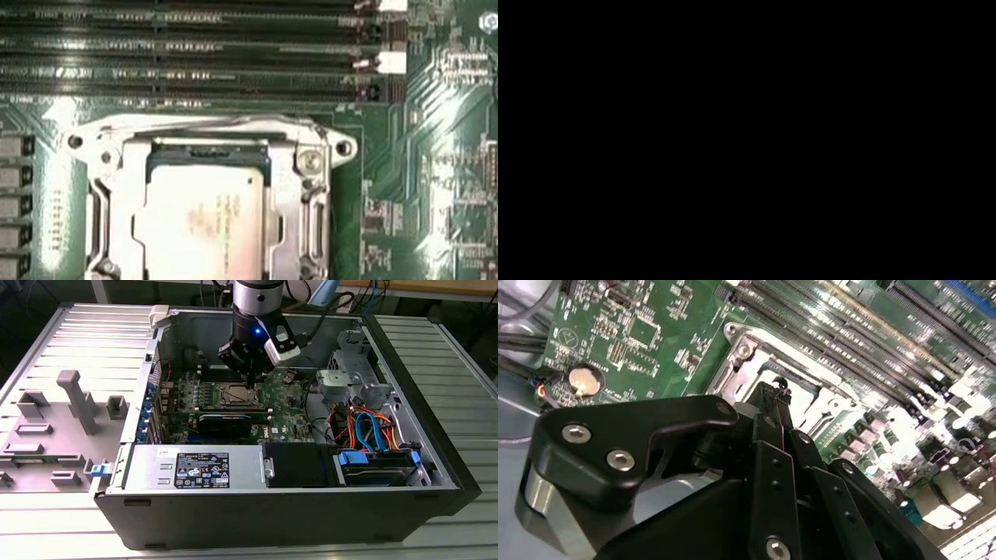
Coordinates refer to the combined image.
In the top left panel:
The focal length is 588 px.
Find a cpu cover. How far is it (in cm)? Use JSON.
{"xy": [110, 225], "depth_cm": 19.9}
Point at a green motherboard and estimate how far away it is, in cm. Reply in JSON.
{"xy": [463, 159], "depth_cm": 20.8}
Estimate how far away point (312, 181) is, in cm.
20.1
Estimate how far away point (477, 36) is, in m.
0.210
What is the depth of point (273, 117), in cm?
20.6
